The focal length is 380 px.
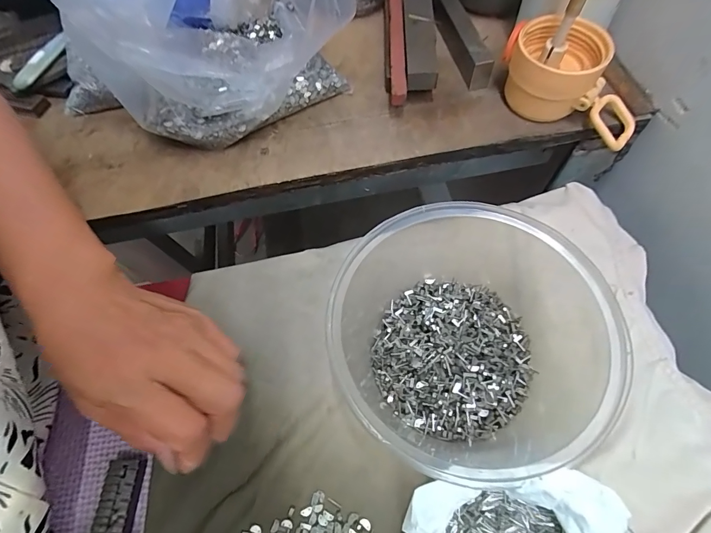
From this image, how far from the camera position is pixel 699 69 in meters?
0.272

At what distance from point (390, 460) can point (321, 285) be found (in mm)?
125

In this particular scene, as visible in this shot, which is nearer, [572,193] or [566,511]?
[566,511]

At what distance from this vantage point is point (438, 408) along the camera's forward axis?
0.231 metres

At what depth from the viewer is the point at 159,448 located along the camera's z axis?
193 mm

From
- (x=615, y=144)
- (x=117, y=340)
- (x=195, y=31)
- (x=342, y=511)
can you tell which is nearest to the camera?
(x=117, y=340)

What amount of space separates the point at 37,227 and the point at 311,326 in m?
0.173

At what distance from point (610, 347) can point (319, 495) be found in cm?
17.2

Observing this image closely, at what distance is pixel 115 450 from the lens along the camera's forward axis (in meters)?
0.237

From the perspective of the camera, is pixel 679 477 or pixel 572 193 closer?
pixel 679 477

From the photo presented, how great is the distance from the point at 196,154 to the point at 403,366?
234mm

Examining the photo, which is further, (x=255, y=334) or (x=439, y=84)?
(x=439, y=84)

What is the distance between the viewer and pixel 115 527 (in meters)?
0.208

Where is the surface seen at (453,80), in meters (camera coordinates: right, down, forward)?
(0.086, -0.164, 0.333)

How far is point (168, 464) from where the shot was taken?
0.651ft

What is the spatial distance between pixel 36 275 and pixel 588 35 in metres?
0.382

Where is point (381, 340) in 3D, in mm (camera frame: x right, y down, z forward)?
(18, 50, 255)

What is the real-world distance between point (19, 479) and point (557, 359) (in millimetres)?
282

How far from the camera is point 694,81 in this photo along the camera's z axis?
27.0 cm

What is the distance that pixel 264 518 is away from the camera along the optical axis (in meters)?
0.212

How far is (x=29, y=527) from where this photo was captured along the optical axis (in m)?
0.187

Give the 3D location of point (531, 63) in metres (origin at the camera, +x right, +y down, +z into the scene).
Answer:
(0.122, -0.141, 0.263)

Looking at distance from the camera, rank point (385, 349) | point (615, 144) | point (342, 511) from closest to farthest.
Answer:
point (342, 511), point (385, 349), point (615, 144)
